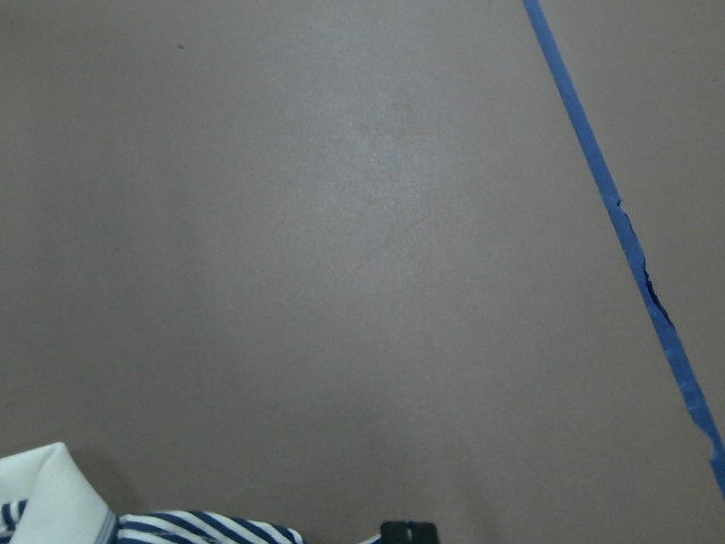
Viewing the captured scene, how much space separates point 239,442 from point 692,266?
0.243 m

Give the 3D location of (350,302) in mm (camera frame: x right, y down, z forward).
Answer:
(-7, 16, 258)

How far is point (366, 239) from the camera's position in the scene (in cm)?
27.0

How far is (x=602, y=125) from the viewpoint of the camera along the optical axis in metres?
0.300

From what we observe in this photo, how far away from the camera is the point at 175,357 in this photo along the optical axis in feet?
0.803

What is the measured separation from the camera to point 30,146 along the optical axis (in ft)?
0.916

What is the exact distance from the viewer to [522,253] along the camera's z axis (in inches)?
10.68

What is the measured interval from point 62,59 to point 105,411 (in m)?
0.204

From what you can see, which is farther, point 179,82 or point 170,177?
point 179,82

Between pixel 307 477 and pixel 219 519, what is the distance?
0.129ft

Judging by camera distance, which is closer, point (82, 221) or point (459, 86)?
point (82, 221)

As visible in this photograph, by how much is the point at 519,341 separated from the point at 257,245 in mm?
138

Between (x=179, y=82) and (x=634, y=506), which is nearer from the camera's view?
(x=634, y=506)

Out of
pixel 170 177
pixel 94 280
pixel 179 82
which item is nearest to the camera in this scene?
pixel 94 280

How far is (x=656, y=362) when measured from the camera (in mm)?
255

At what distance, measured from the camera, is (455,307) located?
0.260 m

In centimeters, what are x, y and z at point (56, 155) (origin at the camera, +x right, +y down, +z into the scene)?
(-16.4, -6.1, 27.8)

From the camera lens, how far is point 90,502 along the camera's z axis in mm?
211

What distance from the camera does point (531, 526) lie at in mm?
227

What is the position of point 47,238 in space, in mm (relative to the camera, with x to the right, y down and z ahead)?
(-159, -16, 262)

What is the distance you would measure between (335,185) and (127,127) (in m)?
0.119

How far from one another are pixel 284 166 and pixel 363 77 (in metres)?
0.073

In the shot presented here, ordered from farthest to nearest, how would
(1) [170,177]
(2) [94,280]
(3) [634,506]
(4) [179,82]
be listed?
1. (4) [179,82]
2. (1) [170,177]
3. (2) [94,280]
4. (3) [634,506]
